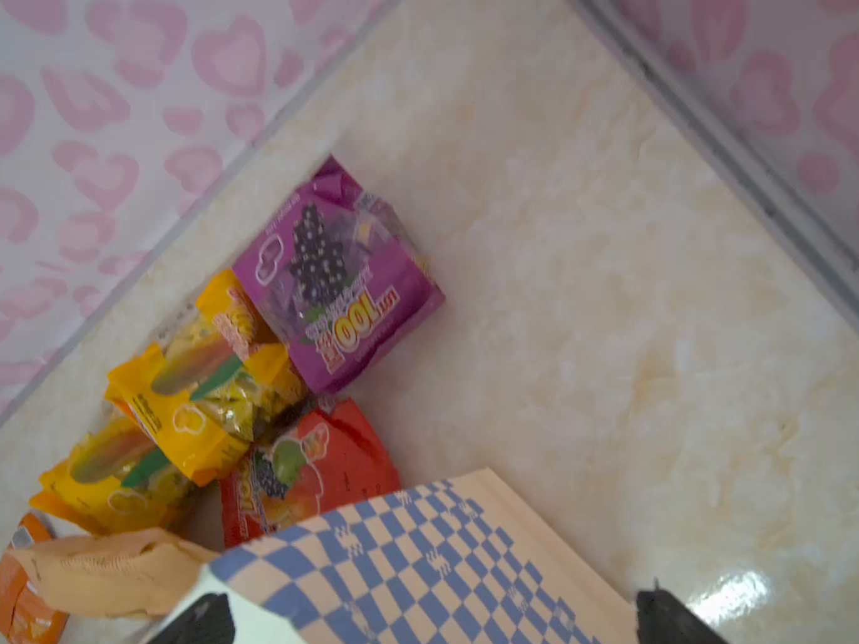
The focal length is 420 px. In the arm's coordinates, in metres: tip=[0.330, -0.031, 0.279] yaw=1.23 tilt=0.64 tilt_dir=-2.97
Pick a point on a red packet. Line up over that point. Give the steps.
Red packet: pixel (309, 465)
Spot straight below the gripper: (540, 467)
Gap right in the picture ≈ -0.186 m
Gap up in the picture ≈ 0.001 m
Picture right, in the arm's axes = (cos(yaw), sin(yaw)) = (cos(1.23), sin(1.23)) = (0.334, 0.942)
Picture up, in the arm's axes = (-sin(yaw), cos(yaw)) = (-0.942, 0.334)
Move = gap right · picture right + gap up · picture up = -0.186 · (0.334, 0.942) + 0.001 · (-0.942, 0.334) = (-0.063, -0.175) m
Target = tip + move = (0.330, -0.031) + (-0.063, -0.175) = (0.267, -0.206) m
Length of the move = √((-0.063)² + (-0.175)²) = 0.186 m
Lined up before moving (within 0.02 m)? 0.186 ≥ 0.02, so no
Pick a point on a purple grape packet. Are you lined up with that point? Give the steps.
Purple grape packet: pixel (339, 286)
Spot straight below the gripper: (540, 467)
Gap right in the picture ≈ -0.147 m
Gap up in the picture ≈ 0.138 m
Picture right, in the arm's axes = (cos(yaw), sin(yaw)) = (cos(1.23), sin(1.23)) = (0.334, 0.942)
Picture up, in the arm's axes = (-sin(yaw), cos(yaw)) = (-0.942, 0.334)
Move = gap right · picture right + gap up · picture up = -0.147 · (0.334, 0.942) + 0.138 · (-0.942, 0.334) = (-0.179, -0.092) m
Target = tip + move = (0.330, -0.031) + (-0.179, -0.092) = (0.151, -0.123) m
Length of the move = √((-0.179)² + (-0.092)²) = 0.201 m
Lined up (within 0.02 m)? 0.201 ≥ 0.02, so no
